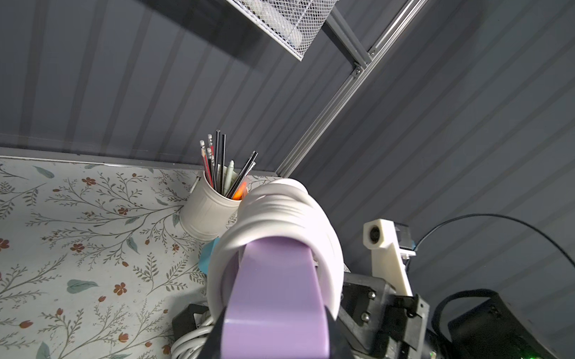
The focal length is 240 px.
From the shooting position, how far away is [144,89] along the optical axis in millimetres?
428

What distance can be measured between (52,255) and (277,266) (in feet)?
1.203

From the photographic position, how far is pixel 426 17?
2.270ft

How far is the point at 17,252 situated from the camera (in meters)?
0.266

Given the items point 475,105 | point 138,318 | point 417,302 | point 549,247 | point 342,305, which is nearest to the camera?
point 417,302

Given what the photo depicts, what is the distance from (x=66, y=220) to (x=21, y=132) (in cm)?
17.1

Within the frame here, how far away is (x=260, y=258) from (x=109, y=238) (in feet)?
1.217

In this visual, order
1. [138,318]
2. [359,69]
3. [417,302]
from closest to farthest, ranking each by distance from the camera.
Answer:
[417,302] → [138,318] → [359,69]

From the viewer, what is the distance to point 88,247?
0.320 meters

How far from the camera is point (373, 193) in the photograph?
2.461 feet

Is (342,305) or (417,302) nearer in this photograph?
(417,302)

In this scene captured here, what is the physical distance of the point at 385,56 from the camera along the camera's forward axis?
747mm

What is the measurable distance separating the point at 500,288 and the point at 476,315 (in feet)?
1.627

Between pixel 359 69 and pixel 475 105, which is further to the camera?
pixel 359 69

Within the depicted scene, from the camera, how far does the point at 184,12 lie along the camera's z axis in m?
0.386

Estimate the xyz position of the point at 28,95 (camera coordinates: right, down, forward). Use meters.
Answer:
(-0.392, -0.119, 0.334)

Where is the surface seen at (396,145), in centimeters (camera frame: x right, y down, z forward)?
(31.6, -9.2, 71.7)

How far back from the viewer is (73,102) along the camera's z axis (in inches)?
14.76

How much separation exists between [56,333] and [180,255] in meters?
0.177

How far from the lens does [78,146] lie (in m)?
0.425

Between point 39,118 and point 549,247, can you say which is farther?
point 549,247

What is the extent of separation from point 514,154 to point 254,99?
2.039 feet

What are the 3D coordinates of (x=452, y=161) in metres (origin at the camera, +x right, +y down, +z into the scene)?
(0.424, -0.044, 0.644)
